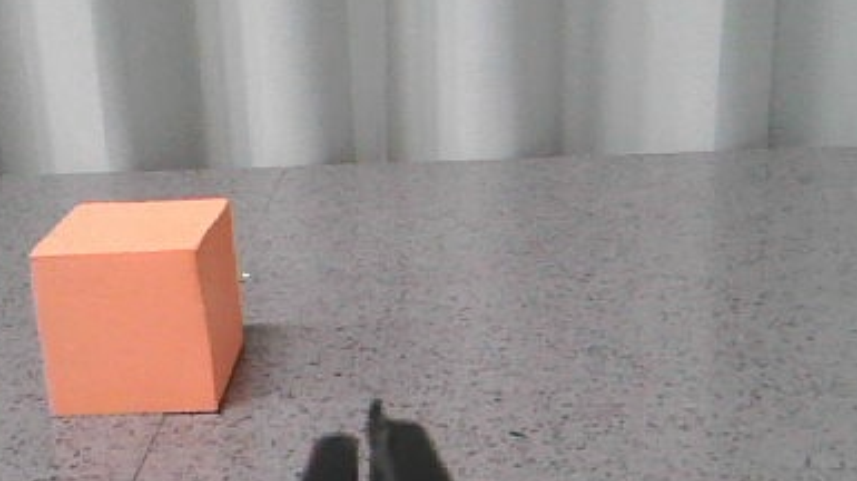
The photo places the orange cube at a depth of 15.0 in.
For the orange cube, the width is 3.2 in.
